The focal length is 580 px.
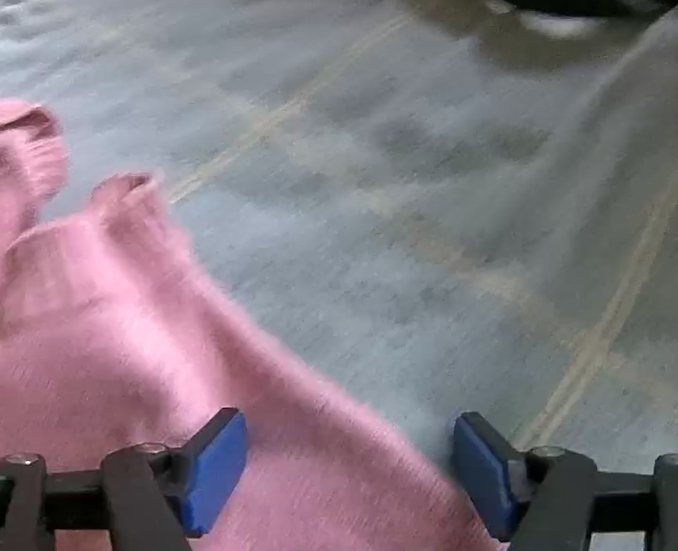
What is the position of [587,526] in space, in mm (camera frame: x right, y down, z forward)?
(35, 35, 71)

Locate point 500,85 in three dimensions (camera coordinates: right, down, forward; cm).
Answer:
(7.0, -8.3, 24.1)

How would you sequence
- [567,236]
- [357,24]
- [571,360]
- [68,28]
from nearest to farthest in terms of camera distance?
1. [571,360]
2. [567,236]
3. [357,24]
4. [68,28]

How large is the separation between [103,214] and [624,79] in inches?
8.86

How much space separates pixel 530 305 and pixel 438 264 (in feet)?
0.110

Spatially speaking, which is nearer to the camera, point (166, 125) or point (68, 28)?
point (166, 125)

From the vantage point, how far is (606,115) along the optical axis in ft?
0.736

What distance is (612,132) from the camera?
0.219 meters

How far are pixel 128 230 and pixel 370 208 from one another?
8.9 centimetres

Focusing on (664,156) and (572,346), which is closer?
(572,346)

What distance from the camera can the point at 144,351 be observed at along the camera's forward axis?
5.35 inches

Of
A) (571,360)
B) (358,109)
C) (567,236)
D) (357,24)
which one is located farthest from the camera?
(357,24)

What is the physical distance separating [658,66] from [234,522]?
0.864 ft

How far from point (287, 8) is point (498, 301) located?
0.207m

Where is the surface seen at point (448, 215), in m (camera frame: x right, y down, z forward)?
(0.039, -0.021, 0.205)

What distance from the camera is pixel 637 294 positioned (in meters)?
0.177

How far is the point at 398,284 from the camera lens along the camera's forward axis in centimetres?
19.0

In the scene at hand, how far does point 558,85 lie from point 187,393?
0.201 metres

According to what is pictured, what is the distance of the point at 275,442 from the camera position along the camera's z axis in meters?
0.143

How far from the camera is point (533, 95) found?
0.235 metres

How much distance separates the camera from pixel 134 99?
26.8cm

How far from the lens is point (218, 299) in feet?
0.541

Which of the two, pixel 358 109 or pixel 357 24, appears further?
pixel 357 24
